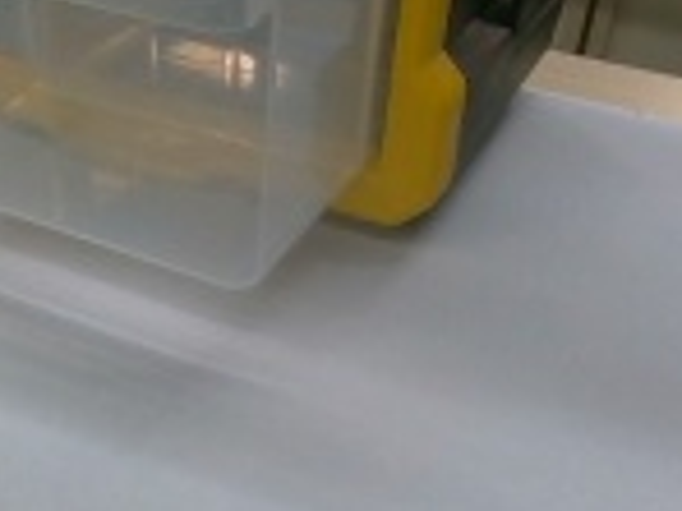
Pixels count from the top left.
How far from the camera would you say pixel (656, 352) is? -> It's about 27.1 centimetres away.
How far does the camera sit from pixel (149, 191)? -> It's roughly 23.0 centimetres from the lens.
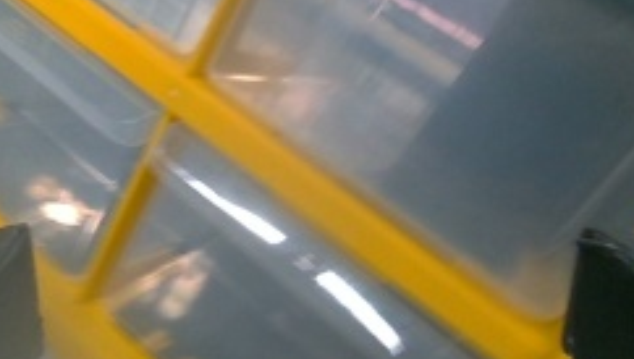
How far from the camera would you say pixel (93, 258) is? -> It's about 19.4 centimetres away.
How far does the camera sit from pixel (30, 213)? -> It's roughly 20.5 centimetres from the lens.
